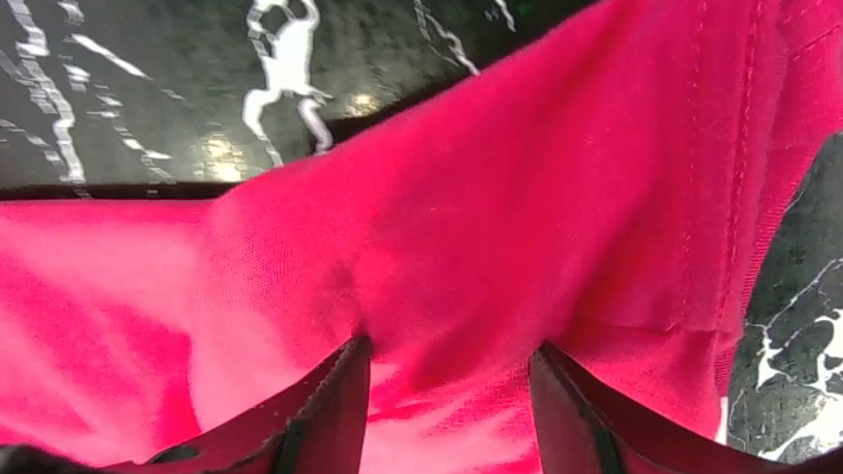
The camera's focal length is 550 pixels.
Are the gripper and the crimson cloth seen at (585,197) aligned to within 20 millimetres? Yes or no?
No.
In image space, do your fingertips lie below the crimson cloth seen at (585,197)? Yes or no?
Yes.
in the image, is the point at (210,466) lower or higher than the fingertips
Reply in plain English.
In the image, the point at (210,466) appears lower than the fingertips.
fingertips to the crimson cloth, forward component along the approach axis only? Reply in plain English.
Looking down the gripper's axis, the fingertips are behind the crimson cloth by 10 millimetres.
